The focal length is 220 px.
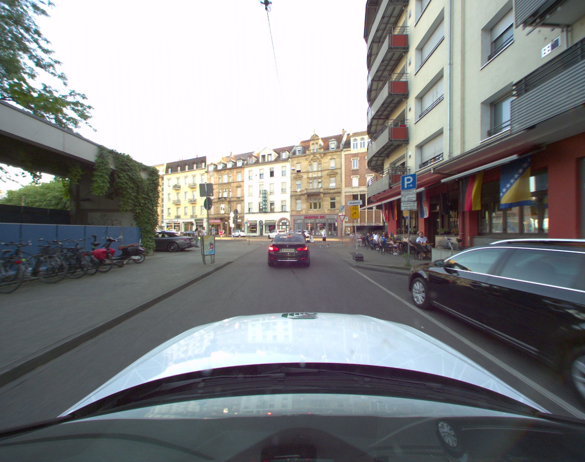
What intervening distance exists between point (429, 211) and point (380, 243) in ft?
11.6

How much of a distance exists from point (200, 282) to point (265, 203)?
41.3 meters

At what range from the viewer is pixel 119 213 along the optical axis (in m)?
12.3

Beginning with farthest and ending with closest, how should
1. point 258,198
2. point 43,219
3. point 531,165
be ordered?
point 258,198, point 43,219, point 531,165

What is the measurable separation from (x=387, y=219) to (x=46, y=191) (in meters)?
36.2

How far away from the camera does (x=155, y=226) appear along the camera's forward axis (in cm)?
1281

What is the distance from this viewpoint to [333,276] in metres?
7.19

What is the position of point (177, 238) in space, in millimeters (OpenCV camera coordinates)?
(-8140, 588, 15010)

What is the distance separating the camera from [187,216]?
57757mm

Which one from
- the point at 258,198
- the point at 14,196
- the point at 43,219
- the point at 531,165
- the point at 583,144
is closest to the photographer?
the point at 583,144

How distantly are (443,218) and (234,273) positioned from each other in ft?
34.5

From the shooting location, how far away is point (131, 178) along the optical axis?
10918 millimetres

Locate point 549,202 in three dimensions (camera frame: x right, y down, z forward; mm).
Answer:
(7191, -769, 6224)

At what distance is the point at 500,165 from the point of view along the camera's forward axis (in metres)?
7.48

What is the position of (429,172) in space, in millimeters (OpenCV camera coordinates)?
(5889, -2514, 9675)

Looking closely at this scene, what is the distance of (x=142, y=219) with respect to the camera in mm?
11833

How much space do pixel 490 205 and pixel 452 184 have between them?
2041mm

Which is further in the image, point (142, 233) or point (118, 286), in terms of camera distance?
point (142, 233)

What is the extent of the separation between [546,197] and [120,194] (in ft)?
53.8

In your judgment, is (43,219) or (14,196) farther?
(14,196)

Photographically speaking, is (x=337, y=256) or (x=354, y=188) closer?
(x=337, y=256)

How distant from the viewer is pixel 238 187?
51344 mm

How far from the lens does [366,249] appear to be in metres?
16.4
